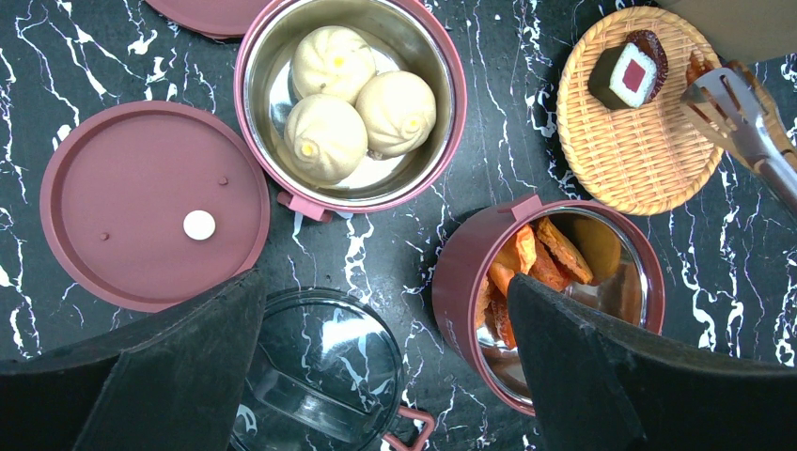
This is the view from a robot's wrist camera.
[request] Which way, right or left, is the correct direction to pan the camera to centre the woven plate at [643, 160]? Answer in JSON.
[reply] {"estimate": "right"}
[request] To approach the maroon lid at [220, 19] from its side facing toward the gripper, should you come in from the right or left, in the camera's view? Answer in JSON.
[reply] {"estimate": "right"}
